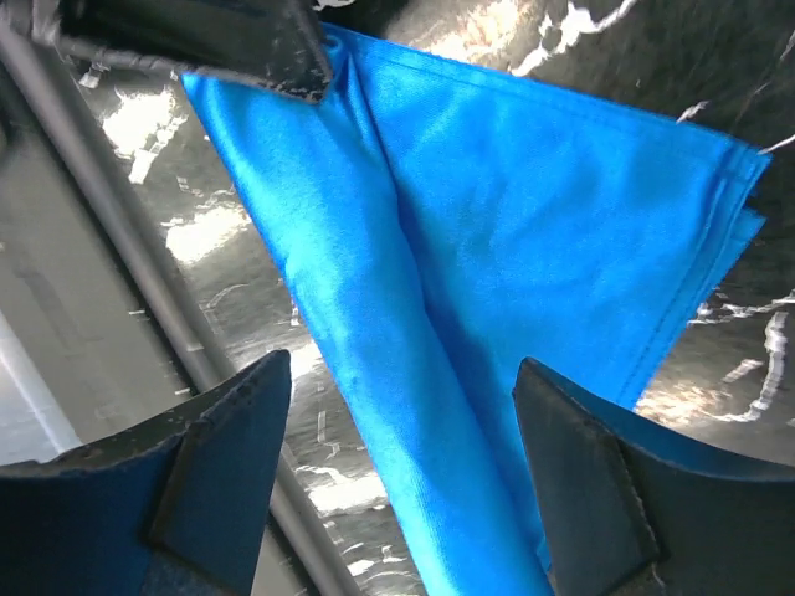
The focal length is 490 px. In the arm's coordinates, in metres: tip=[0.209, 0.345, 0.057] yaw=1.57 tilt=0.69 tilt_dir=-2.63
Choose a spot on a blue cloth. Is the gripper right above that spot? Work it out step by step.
Blue cloth: pixel (462, 220)
Where the gripper would land: (426, 337)
Offset right in the image ≈ 0.007 m
Offset up in the image ≈ 0.040 m
Image right, in the arm's axes = (cos(yaw), sin(yaw)) = (cos(1.57), sin(1.57)) = (0.001, 1.000)
Image up, in the arm's axes = (-sin(yaw), cos(yaw)) = (-1.000, 0.001)
Move = offset right × image right + offset up × image up = 0.007 × (0.001, 1.000) + 0.040 × (-1.000, 0.001) = (-0.040, 0.007) m
New position = tip + move = (0.209, 0.345) + (-0.040, 0.007) = (0.169, 0.352) m
Length of the move = √((-0.040)² + 0.007²) = 0.041 m
Lined up (within 0.02 m)? 0.041 ≥ 0.02, so no
